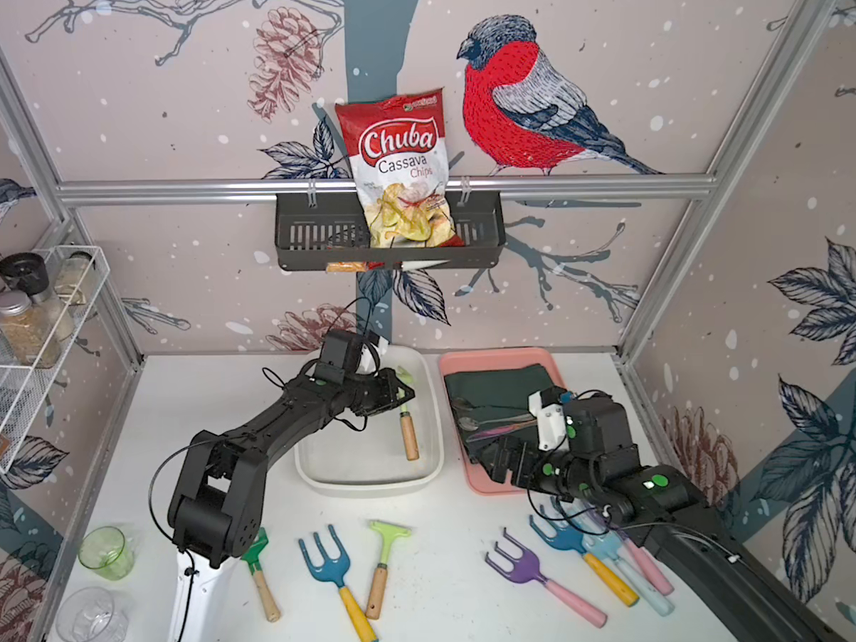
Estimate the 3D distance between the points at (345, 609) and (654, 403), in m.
0.843
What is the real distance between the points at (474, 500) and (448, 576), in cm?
16.1
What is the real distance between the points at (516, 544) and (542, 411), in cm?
31.9
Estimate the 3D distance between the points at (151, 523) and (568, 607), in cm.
67.6
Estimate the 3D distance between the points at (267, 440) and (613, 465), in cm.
40.2
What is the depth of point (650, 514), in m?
0.517
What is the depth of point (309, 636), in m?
0.828
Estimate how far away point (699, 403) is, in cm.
104.3
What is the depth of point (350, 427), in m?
0.850
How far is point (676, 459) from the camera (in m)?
1.096
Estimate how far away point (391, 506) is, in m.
0.971
